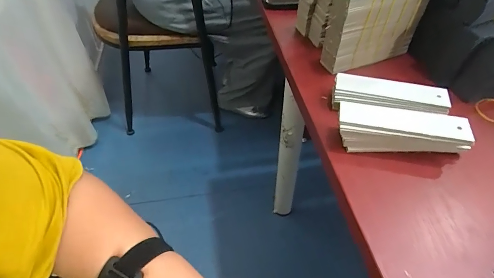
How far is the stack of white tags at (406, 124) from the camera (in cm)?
32.7
